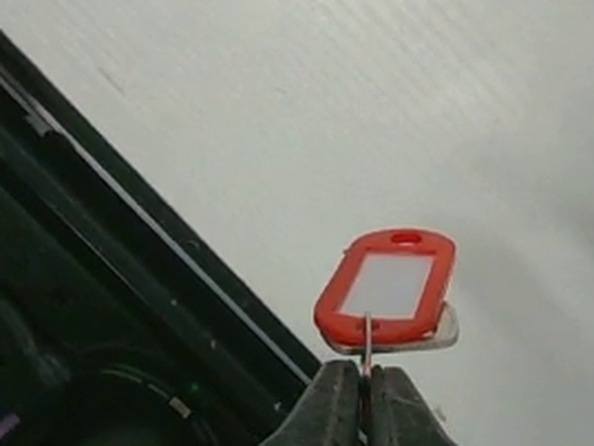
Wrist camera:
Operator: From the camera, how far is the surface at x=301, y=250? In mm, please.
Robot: 246 mm
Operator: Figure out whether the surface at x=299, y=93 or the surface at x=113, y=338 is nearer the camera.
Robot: the surface at x=299, y=93
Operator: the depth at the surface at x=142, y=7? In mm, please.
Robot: 235 mm
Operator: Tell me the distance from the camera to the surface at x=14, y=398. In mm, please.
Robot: 296 mm
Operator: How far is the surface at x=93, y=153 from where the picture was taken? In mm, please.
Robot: 263 mm
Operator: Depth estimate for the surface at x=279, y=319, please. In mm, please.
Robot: 258 mm
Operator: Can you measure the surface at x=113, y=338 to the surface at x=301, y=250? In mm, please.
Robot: 67 mm
